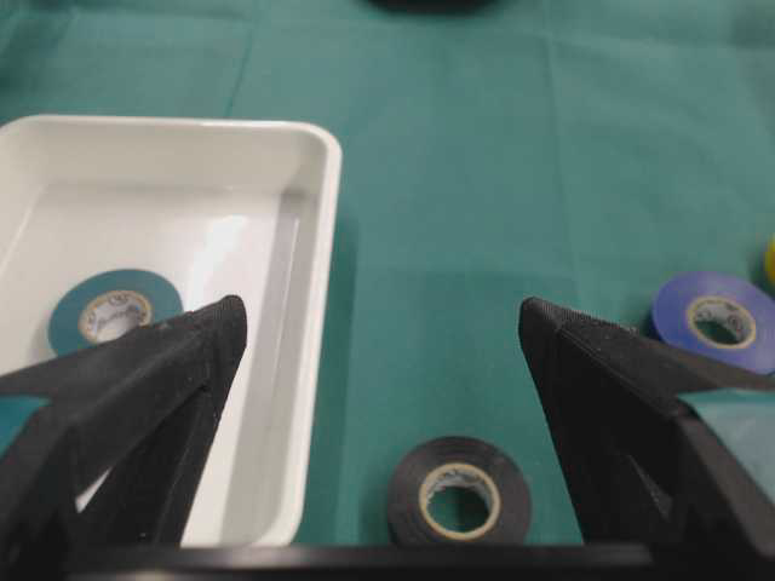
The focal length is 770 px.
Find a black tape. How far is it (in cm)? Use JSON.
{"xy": [466, 462], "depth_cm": 37.2}
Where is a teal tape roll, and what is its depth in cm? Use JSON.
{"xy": [116, 301], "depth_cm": 43.7}
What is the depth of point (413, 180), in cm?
53.0
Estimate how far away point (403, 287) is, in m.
0.468
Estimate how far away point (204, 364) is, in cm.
14.0
